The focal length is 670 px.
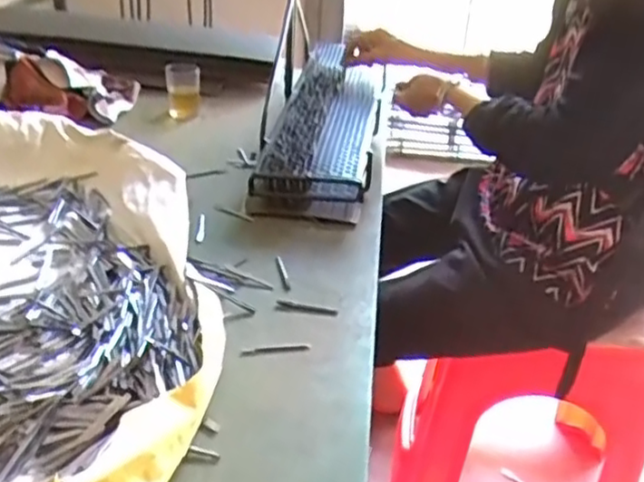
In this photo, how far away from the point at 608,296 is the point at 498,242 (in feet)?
0.518

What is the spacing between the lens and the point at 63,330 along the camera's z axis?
2.200ft

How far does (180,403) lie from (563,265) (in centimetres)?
53.4

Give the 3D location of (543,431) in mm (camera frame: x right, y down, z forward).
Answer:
(488, 421, 1479)

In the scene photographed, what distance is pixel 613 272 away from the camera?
2.829 ft

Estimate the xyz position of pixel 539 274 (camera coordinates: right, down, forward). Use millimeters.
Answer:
(281, 44, 869)

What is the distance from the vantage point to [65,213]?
0.887 metres

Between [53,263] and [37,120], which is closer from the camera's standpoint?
[53,263]

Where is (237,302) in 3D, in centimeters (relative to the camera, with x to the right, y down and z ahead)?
(-9.3, 6.7, 73.4)

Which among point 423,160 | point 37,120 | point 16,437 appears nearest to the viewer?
point 16,437

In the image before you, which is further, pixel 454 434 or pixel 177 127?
pixel 177 127

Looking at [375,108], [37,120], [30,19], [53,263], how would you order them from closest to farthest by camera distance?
[53,263] → [37,120] → [375,108] → [30,19]

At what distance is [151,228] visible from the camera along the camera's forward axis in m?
0.794

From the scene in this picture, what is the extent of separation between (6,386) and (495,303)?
59.7 centimetres

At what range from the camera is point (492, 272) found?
2.981ft

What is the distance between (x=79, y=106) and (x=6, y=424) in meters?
0.750

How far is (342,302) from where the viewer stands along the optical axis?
75.6 centimetres

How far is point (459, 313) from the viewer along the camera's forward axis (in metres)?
0.935

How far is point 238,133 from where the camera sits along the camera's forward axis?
1158 millimetres

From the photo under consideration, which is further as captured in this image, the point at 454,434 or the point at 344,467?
the point at 454,434

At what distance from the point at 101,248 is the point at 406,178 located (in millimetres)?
1991

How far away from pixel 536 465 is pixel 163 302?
1049 millimetres

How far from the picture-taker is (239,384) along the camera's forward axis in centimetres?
62.7
